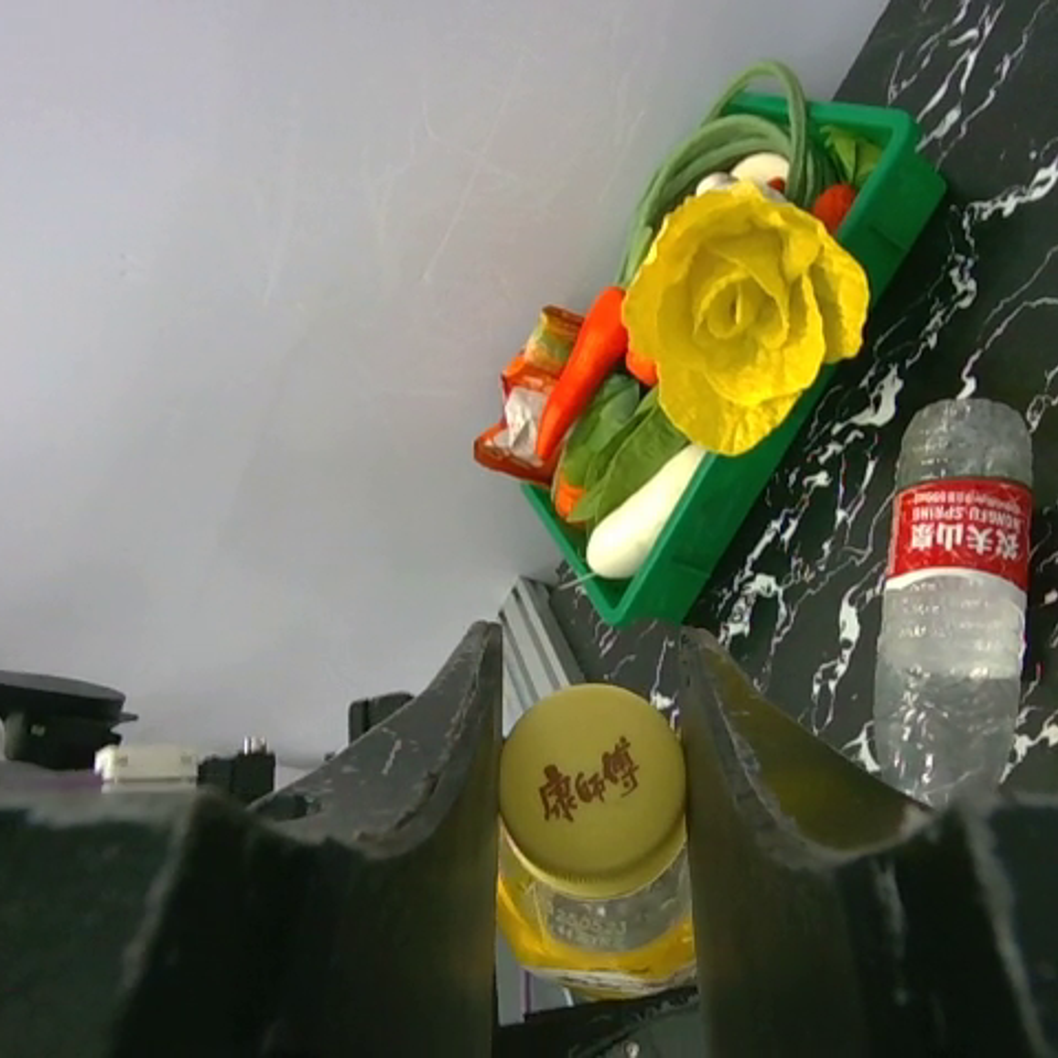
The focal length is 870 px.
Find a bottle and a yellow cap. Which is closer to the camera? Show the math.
Bottle: pixel (959, 552), depth ≈ 39.4 cm
Yellow cap: pixel (591, 759), depth ≈ 12.4 cm
Compare the depths: 12.4 < 39.4
Closer: yellow cap
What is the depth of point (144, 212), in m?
0.605
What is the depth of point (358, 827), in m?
0.068
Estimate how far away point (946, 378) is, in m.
0.499
